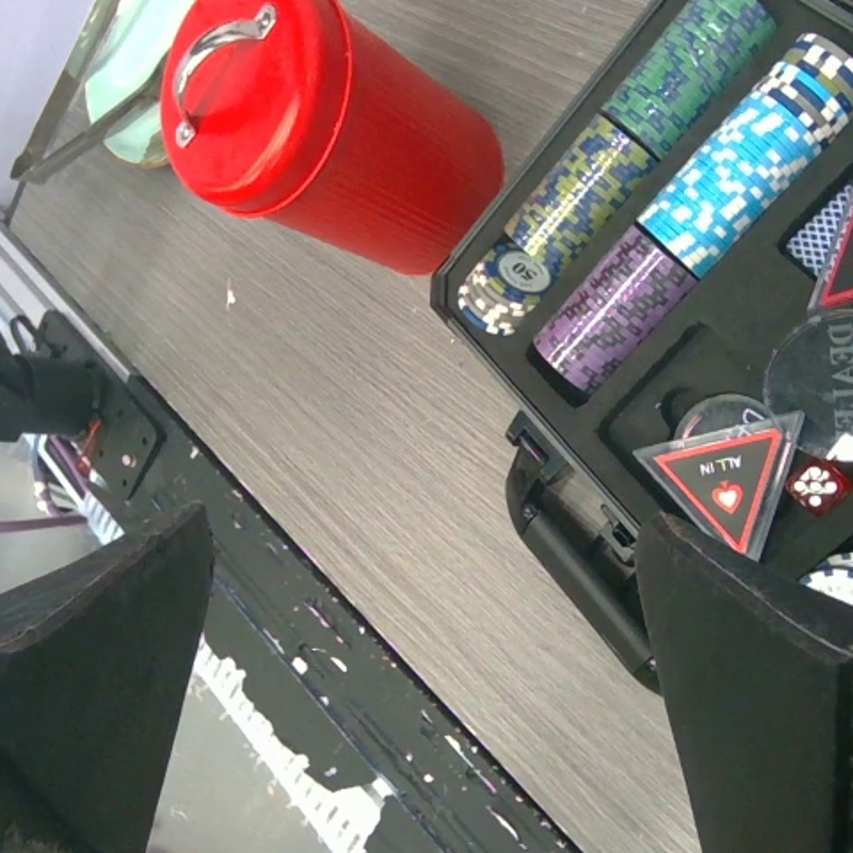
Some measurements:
Question: In the photo, does the black chip case at (715, 356) appear to the left of the hand? (yes/no)
Answer: no

Question: What's the approach distance from the fingertips to the black chip case at (715, 356) (inches)? Leave out the unit.
Answer: 6.2

